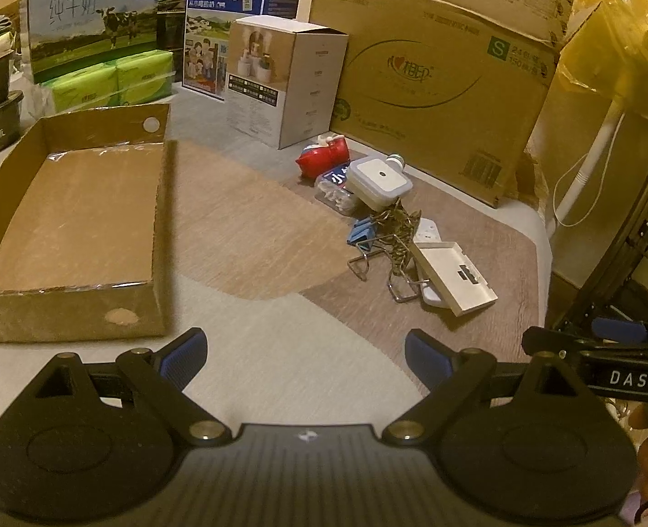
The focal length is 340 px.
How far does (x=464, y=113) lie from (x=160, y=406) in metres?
0.506

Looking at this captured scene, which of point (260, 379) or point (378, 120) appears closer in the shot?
point (260, 379)

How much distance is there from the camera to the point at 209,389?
0.735 ft

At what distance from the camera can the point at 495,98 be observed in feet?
1.290

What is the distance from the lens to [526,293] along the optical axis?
0.362 metres

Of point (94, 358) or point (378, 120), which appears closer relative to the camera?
point (94, 358)

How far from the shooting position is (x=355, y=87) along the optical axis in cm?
49.7

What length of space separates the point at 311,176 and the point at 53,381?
381mm

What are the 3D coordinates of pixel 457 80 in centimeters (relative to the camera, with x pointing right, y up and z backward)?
(19.4, 25.7, -40.7)

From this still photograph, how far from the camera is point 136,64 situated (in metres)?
0.465

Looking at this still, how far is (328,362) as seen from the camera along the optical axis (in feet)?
0.859

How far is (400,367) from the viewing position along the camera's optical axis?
27.1cm

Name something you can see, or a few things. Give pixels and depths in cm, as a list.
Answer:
- white lid [455,276]: 34.1 cm

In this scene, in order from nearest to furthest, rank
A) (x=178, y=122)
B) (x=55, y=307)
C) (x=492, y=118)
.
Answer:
1. (x=55, y=307)
2. (x=492, y=118)
3. (x=178, y=122)

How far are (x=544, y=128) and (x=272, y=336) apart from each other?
1041 millimetres

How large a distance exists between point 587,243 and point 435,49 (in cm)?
91.1

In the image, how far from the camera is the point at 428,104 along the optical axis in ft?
1.487

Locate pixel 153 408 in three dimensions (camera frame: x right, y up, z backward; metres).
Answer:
(-0.038, -0.033, -0.065)
